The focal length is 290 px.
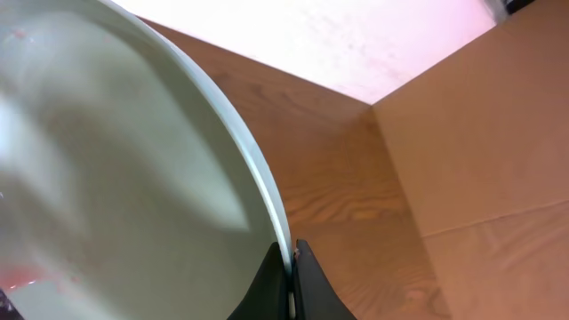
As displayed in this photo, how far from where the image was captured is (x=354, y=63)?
0.698m

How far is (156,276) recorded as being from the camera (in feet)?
0.440

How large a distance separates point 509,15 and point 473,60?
110 mm

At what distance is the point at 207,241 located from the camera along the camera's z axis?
12.0cm

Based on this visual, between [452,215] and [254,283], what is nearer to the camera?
[254,283]

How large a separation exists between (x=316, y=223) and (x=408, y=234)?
32.5cm

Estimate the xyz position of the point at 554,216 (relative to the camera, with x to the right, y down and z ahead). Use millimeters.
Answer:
(538, 114, 565)

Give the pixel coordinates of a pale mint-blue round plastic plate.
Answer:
[125,179]

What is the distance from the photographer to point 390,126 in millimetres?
846

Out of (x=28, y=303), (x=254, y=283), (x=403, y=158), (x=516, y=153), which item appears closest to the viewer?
(x=254, y=283)

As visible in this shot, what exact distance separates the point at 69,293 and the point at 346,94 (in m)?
0.777

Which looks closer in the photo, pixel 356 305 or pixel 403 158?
pixel 356 305

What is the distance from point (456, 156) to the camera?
704mm

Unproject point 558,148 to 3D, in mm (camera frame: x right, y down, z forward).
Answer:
(550, -22, 568)

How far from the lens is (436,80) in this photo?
2.483ft

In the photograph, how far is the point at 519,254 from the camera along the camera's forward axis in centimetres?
59.8

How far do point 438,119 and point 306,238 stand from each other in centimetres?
50.4

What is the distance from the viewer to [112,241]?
5.49 inches
